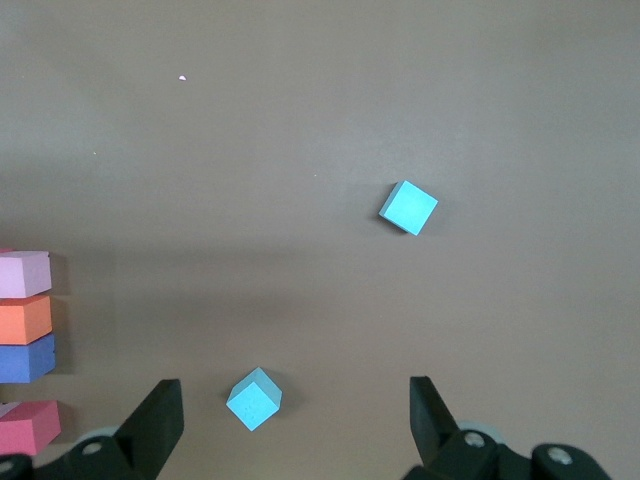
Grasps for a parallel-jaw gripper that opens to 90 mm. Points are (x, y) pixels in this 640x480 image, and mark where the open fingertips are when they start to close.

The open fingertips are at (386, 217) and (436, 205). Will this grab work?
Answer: No

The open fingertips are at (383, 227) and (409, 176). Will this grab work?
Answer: Yes

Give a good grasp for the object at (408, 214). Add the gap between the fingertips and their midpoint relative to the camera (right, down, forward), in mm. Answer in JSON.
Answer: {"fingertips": [[383, 193], [428, 221]], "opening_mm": 83, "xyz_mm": [129, -53, 596]}

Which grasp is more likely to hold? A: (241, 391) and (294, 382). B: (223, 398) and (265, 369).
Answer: B

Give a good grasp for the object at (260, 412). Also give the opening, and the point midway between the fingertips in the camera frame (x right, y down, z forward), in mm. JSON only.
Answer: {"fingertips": [[250, 367], [285, 407]], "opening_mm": 89, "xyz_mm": [-89, 238, 631]}

